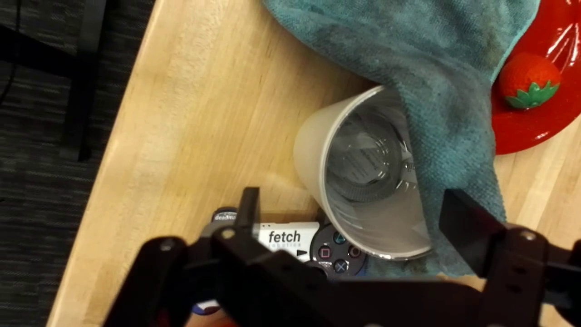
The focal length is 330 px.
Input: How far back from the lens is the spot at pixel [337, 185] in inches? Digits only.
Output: 10.8
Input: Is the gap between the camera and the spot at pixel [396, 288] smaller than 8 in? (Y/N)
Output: Y
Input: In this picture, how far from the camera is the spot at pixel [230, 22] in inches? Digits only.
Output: 10.8
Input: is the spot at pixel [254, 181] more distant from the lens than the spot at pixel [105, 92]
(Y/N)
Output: N
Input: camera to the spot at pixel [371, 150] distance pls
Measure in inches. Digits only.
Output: 9.8
